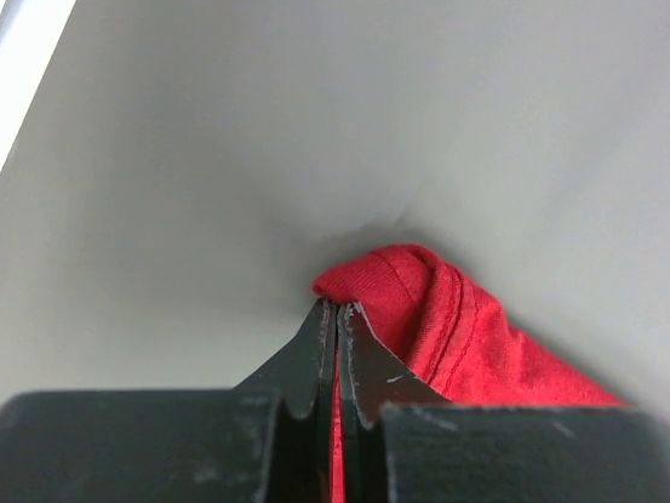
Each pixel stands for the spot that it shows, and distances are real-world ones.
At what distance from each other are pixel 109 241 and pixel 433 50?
10.7cm

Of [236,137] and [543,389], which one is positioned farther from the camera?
[543,389]

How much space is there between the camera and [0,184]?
12.4 centimetres

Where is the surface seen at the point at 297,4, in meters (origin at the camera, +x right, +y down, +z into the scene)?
(-0.010, -0.065, 0.124)

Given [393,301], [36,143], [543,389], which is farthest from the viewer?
[543,389]

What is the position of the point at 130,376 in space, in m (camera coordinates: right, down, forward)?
(-0.064, 0.039, 0.148)

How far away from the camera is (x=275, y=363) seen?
0.308 feet

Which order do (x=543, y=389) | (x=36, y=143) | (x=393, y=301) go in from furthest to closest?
1. (x=543, y=389)
2. (x=393, y=301)
3. (x=36, y=143)

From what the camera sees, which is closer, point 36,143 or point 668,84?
point 36,143

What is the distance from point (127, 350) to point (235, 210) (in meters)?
0.055

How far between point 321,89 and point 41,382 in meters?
0.122

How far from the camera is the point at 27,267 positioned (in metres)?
0.132

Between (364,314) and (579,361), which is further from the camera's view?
(579,361)

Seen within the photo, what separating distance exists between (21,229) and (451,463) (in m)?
0.137

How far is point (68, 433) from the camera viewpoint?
3.3cm

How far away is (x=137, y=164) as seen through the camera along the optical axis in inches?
5.07

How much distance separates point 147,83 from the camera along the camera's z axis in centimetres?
12.3

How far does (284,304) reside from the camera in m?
0.150

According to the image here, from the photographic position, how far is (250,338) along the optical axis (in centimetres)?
15.1

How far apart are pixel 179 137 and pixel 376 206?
0.060 meters

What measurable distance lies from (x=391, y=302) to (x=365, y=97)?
6.1 cm

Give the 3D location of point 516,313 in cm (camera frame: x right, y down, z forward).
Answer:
(6.5, 2.2, 16.8)

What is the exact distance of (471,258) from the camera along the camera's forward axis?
15.8 cm
